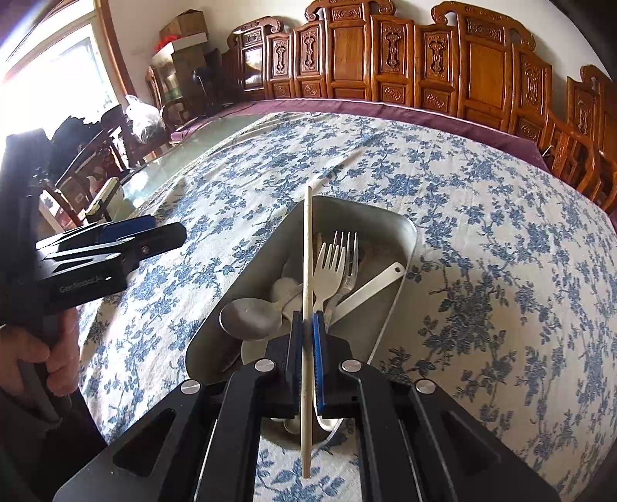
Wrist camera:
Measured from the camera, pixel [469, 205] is 28 cm away.
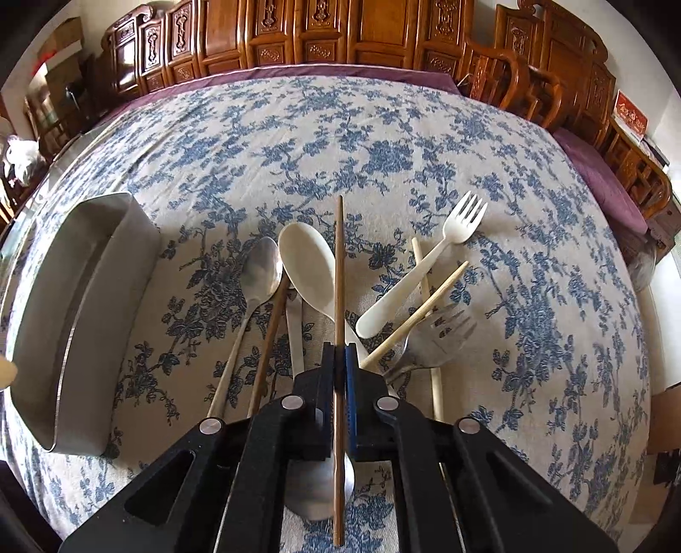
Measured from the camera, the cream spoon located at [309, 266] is 17 cm away.
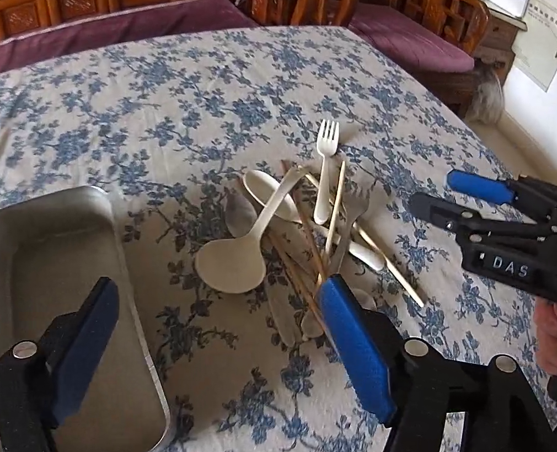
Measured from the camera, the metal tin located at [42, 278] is 24 cm away.
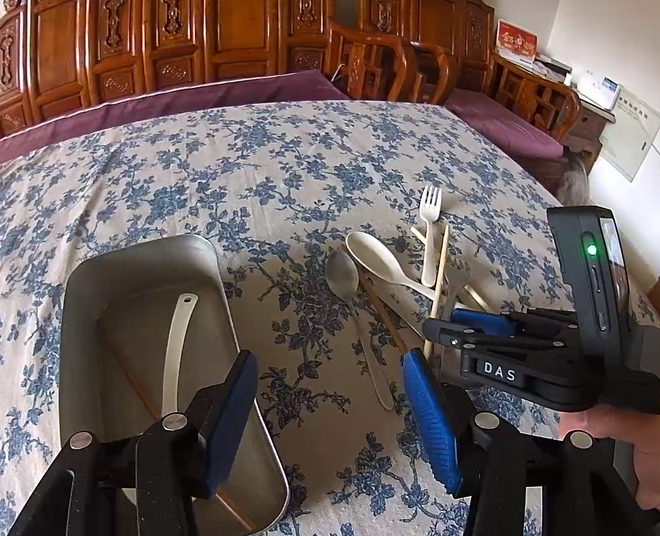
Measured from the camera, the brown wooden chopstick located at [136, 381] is 21 cm away.
